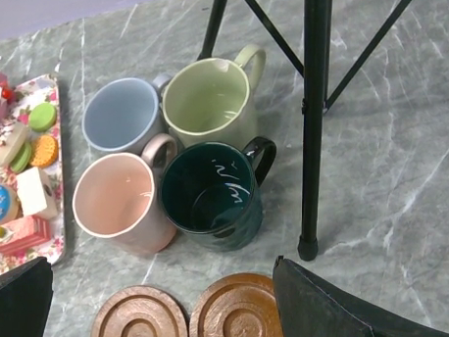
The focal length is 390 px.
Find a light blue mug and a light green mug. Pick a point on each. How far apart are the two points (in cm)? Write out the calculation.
Light blue mug: pixel (122, 120), depth: about 42.1 cm
Light green mug: pixel (209, 107), depth: about 42.0 cm
Offset across the image: about 9.6 cm
Depth offset = 42.1 - 42.0 = 0.1 cm
Total distance = sqrt(offset across the image^2 + depth offset^2) = sqrt(9.6^2 + 0.1^2) = 9.6 cm
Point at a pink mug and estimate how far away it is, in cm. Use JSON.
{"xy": [117, 210], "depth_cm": 42.6}
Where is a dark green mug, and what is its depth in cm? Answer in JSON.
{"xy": [209, 185], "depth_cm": 40.3}
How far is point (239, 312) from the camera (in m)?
0.38
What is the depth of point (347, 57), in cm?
43.4
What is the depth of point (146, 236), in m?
0.38
